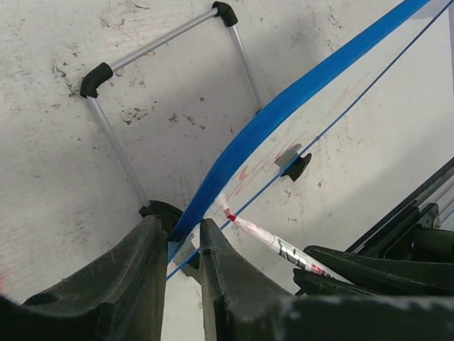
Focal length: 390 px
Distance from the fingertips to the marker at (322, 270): 15.1 cm.
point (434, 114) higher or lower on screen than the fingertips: Higher.
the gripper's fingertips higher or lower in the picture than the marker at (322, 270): Higher.
